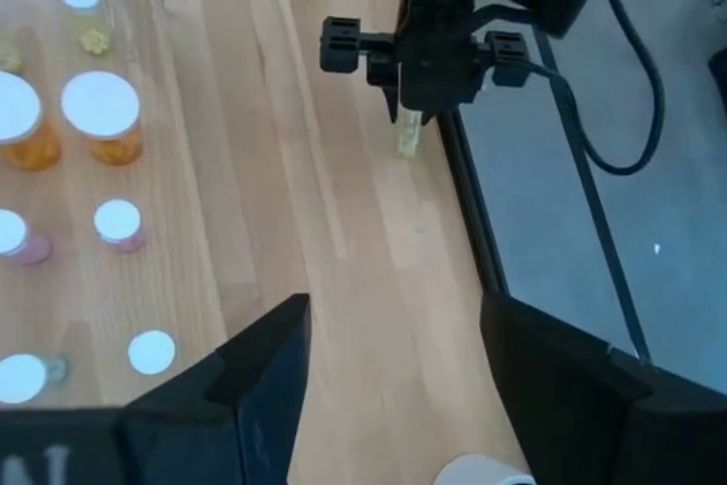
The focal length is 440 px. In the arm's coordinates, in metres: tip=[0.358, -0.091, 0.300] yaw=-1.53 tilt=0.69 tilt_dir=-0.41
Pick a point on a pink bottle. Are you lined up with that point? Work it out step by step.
Pink bottle: pixel (3, 237)
Where the gripper would land if it went straight down: (250, 344)
Error right in the picture ≈ -0.159 m
Error up in the picture ≈ 0.057 m
Picture right, in the arm's axes = (cos(yaw), sin(yaw)) = (cos(-1.53), sin(-1.53)) = (0.041, -0.999)
Picture up, in the arm's axes = (-sin(yaw), cos(yaw)) = (0.999, 0.041)
Move = error right * picture right + error up * picture up = -0.159 * (0.041, -0.999) + 0.057 * (0.999, 0.041) = (0.050, 0.161) m
Target = tip + move = (0.358, -0.091) + (0.050, 0.161) = (0.408, 0.070) m
Distance to move = sqrt(0.050^2 + 0.161^2) = 0.169 m
Lined up (within 0.02 m)? 0.169 >= 0.02, so no
